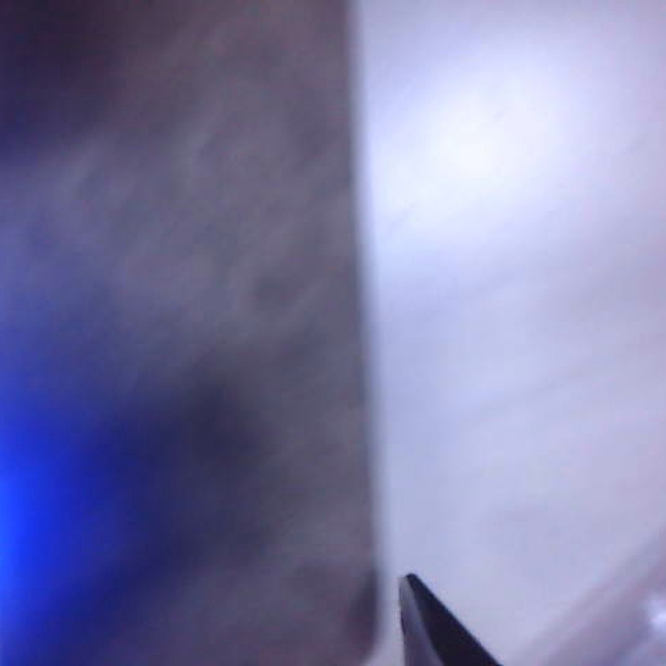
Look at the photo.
What is the two-direction offset between the gripper axis and the grey lid located at [167, 335] in centimeters? A rough figure will do.
Answer: left by 1 cm and up by 1 cm
how far forward along the approach axis is the grey lid located at [167, 335] relative to the finger tips
Options: 5 cm | 2 cm | 4 cm | 9 cm
Answer: 5 cm
